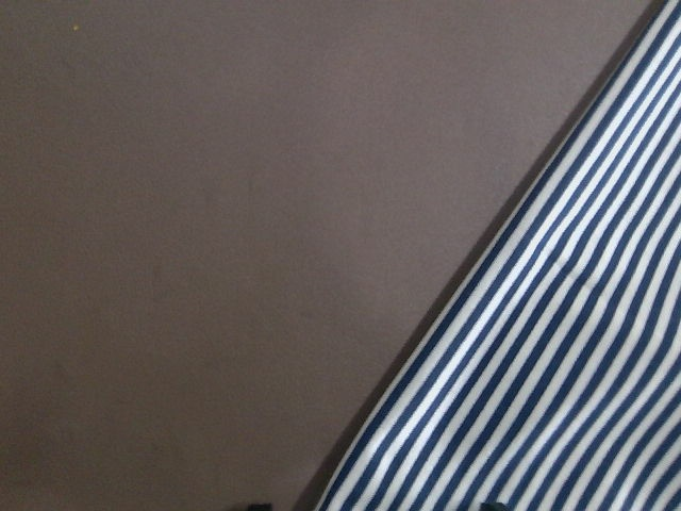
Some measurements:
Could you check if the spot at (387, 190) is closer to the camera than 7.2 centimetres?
No.
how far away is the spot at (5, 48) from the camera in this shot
15.6 centimetres.
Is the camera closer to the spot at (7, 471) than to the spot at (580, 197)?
Yes.
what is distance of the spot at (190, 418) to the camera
15.1 centimetres.
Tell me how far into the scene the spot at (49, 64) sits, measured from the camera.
15.7 centimetres.
